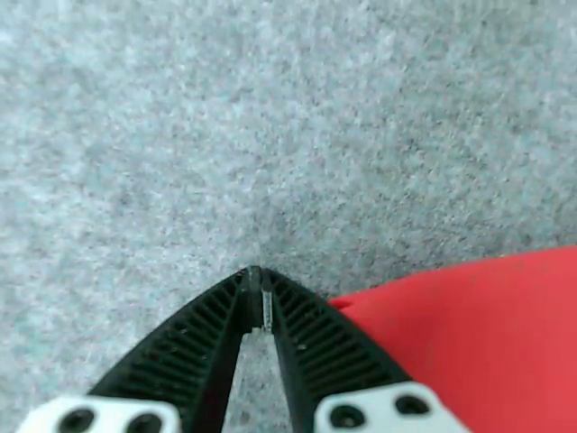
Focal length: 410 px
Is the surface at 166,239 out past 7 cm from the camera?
yes

